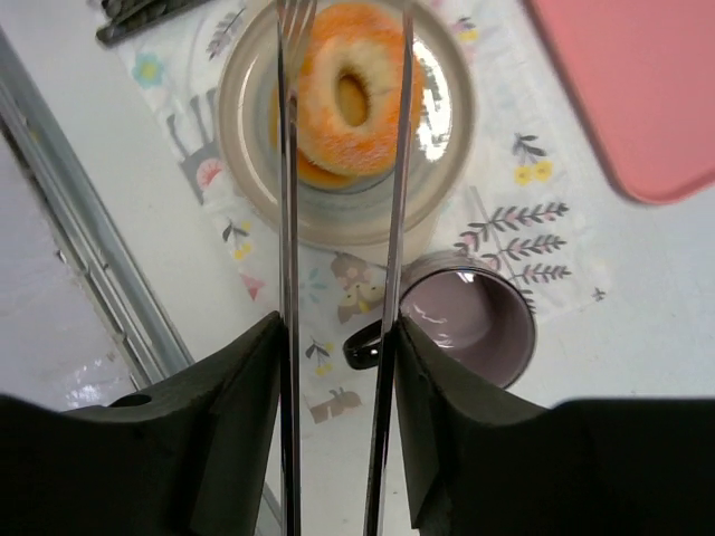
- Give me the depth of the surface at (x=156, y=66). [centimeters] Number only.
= 33.5
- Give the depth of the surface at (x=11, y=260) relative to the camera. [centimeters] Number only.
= 38.1
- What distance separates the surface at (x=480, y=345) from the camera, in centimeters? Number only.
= 33.5
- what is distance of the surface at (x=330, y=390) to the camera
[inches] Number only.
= 14.8
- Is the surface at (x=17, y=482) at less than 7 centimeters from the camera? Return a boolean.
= true
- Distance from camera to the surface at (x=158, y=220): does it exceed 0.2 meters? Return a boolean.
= true
